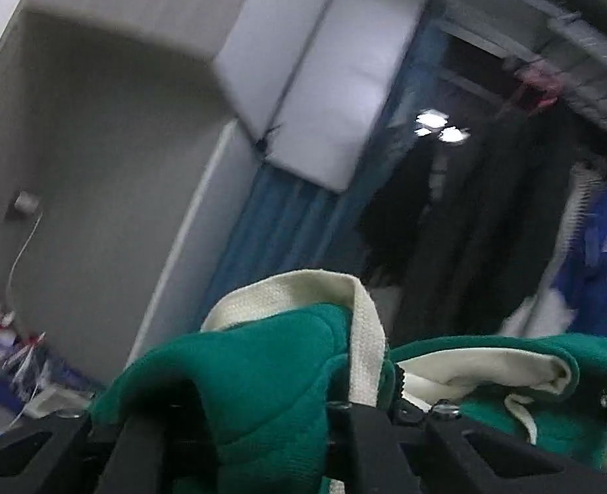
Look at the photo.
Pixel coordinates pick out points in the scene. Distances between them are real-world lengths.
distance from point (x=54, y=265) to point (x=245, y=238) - 102.6 centimetres
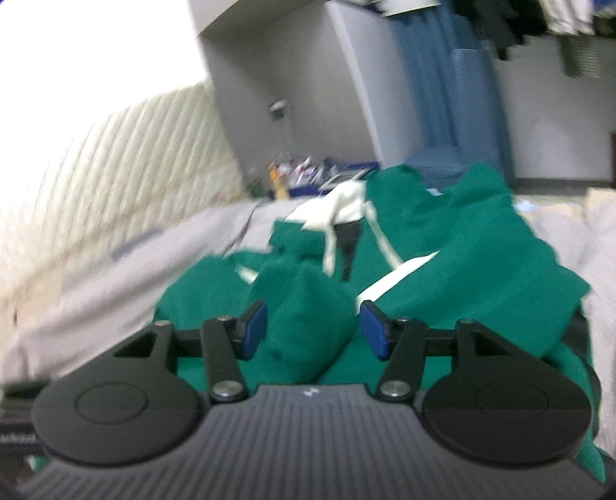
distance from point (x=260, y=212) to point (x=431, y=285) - 53.5 centimetres
